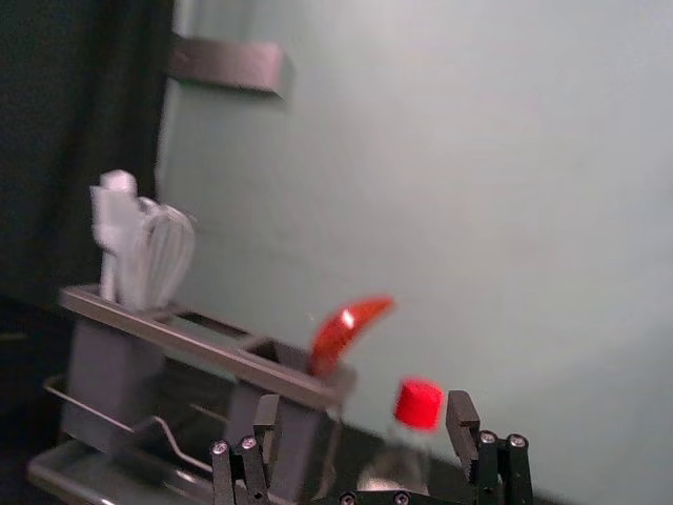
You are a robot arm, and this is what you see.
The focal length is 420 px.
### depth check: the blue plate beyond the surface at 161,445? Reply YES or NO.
Blue plate not found

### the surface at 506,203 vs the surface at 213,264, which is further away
surface at 213,264

